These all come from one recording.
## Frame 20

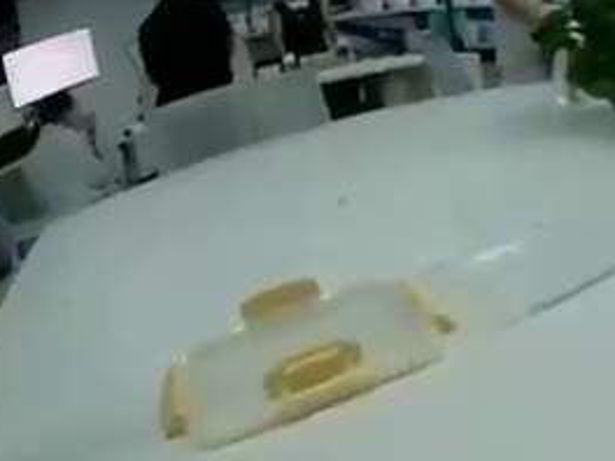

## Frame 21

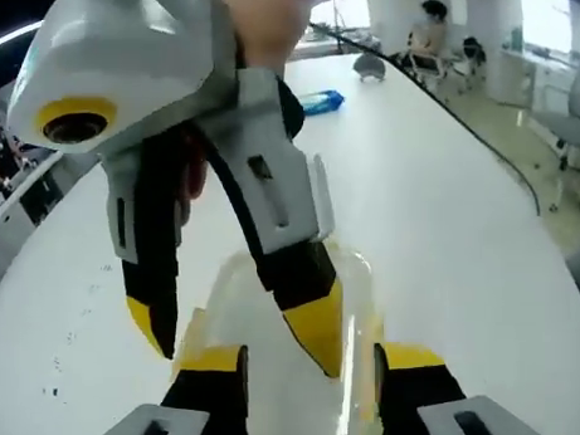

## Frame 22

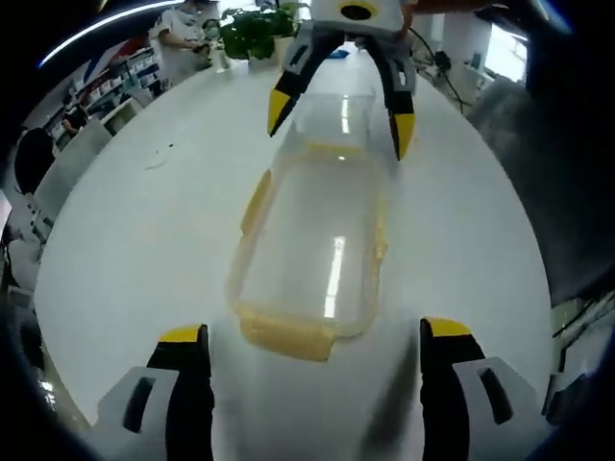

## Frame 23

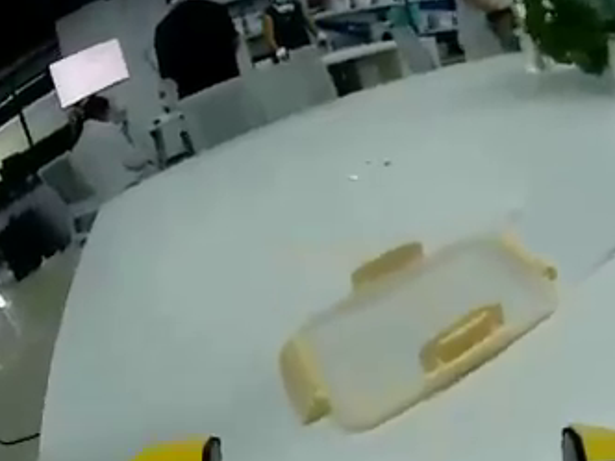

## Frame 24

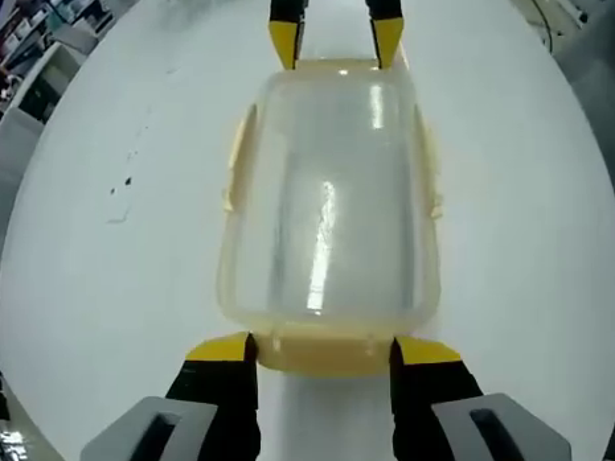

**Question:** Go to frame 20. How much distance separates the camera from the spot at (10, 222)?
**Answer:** 2.110 m.

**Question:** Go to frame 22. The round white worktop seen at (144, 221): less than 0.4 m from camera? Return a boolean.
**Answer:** True

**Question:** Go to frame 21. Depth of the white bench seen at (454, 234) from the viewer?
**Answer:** 0.250 m.

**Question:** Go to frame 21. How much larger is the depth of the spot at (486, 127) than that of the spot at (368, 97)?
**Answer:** 1.362 m.

